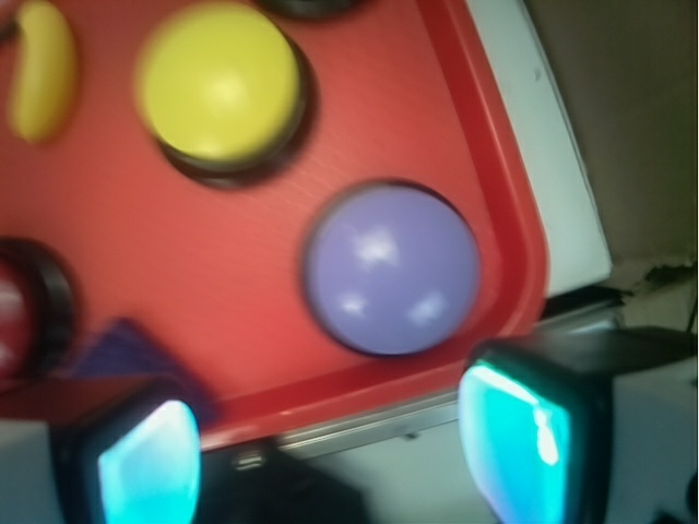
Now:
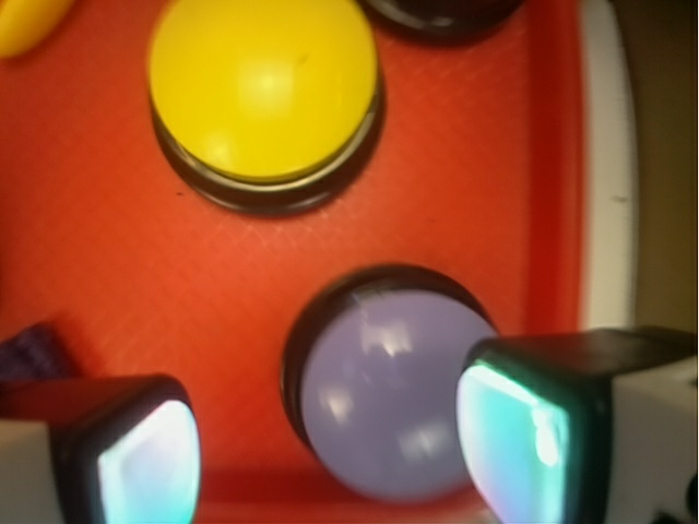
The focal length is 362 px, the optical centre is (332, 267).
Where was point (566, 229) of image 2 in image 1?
[484, 116]
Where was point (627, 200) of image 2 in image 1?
[542, 74]
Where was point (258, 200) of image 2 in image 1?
[245, 171]
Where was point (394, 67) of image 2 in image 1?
[316, 45]
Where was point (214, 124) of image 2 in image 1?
[198, 126]
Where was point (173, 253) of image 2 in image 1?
[201, 235]
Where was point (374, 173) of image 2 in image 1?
[326, 127]
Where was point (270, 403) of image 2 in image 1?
[305, 323]
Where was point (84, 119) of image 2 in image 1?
[109, 162]
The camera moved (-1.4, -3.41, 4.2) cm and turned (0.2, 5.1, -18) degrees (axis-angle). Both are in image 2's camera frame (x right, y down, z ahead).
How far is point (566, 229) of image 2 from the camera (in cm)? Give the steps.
Match in image 1: (484, 116)
Lens distortion: too large to triangulate
Depth by eye ≈ 13.8 cm
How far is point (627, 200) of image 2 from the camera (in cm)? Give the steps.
Match in image 1: (542, 74)
Lens distortion: too large to triangulate
Depth by eye ≈ 16.1 cm
